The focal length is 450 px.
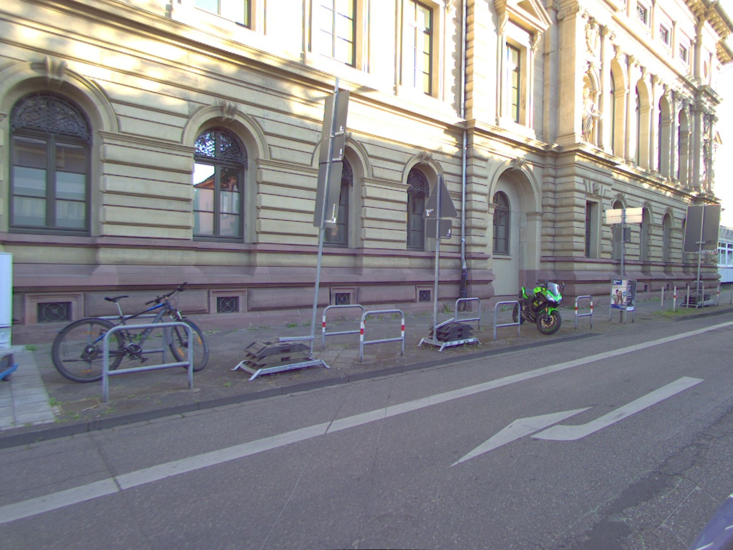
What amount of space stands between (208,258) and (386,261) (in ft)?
15.6

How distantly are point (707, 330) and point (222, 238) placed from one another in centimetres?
1210

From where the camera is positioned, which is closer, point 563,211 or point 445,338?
point 445,338

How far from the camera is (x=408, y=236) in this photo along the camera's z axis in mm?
13801

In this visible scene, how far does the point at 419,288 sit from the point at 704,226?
14.4 metres

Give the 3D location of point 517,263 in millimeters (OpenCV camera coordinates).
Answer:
(5735, -405, 17083)

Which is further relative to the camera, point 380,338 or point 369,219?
point 369,219

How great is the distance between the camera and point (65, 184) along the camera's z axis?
8458 millimetres

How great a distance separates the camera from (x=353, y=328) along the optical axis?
32.2 ft

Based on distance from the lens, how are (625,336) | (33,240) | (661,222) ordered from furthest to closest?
(661,222)
(625,336)
(33,240)

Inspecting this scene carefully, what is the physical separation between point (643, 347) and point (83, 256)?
10.7 m

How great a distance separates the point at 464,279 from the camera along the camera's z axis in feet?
46.1

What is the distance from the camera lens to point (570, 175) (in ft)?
54.8

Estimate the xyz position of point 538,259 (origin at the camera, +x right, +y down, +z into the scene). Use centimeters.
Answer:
(644, -55, 1681)

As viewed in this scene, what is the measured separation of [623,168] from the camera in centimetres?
1949

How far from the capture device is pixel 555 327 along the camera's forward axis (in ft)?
32.9

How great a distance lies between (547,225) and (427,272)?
19.9 feet

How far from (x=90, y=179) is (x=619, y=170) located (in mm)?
19655

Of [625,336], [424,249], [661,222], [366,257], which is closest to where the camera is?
[625,336]

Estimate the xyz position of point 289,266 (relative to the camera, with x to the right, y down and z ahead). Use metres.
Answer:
(-1.78, -0.20, 10.64)

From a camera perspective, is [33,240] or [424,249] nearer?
[33,240]

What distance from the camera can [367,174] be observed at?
11984 millimetres

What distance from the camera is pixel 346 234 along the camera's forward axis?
40.7 ft
